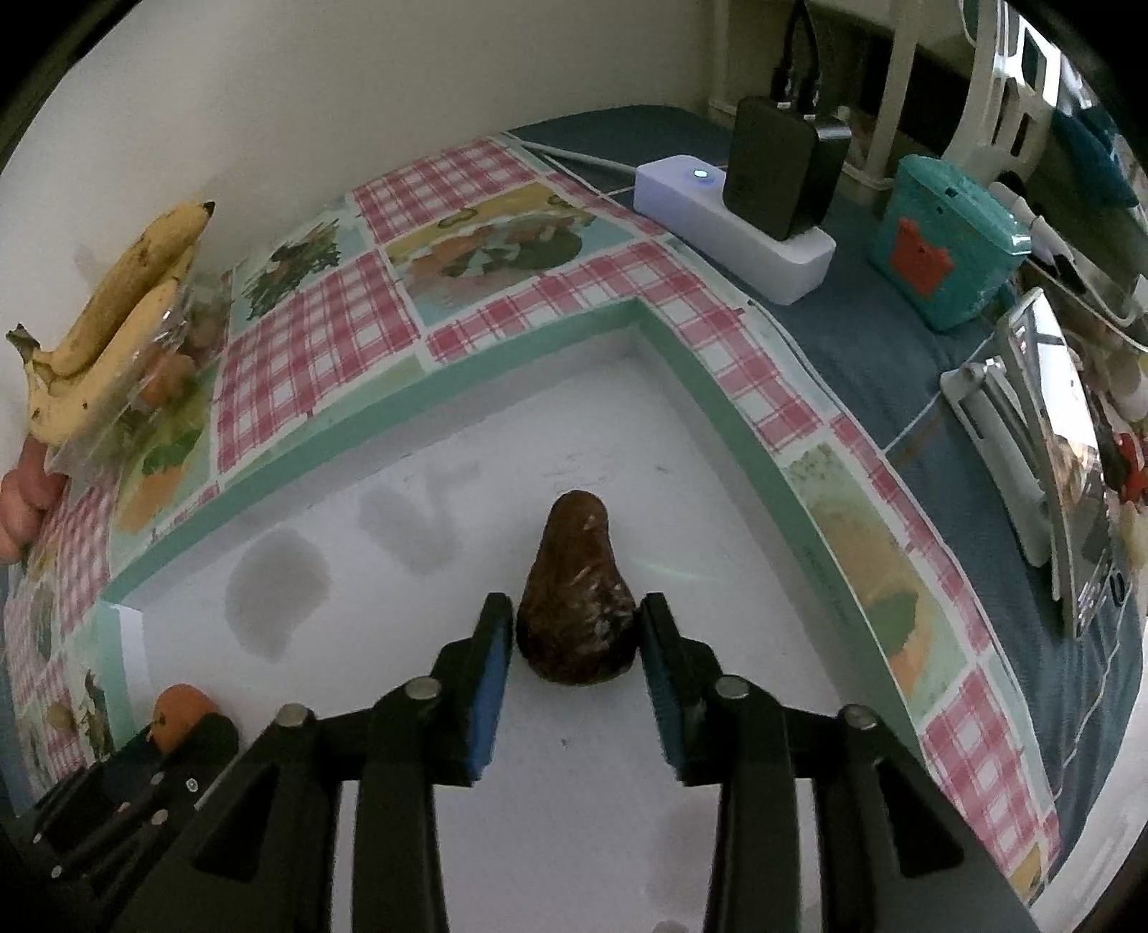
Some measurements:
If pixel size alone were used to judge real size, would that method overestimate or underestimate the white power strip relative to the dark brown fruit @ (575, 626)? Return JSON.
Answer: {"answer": "underestimate"}
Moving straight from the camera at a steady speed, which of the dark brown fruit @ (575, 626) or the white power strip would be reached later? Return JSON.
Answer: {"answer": "the white power strip"}
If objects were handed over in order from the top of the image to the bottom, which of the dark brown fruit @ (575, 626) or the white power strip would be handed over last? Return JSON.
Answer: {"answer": "the dark brown fruit"}
